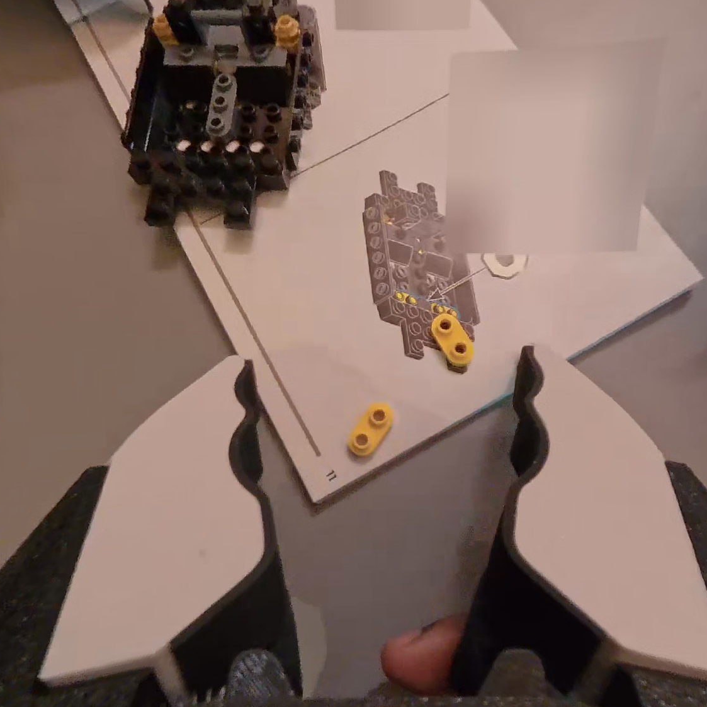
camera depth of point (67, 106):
0.19 m
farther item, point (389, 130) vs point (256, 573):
Point (389, 130)
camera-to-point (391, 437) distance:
0.14 m
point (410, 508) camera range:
0.14 m
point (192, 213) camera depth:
0.17 m
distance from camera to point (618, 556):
0.07 m
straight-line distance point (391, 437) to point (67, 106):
0.16 m
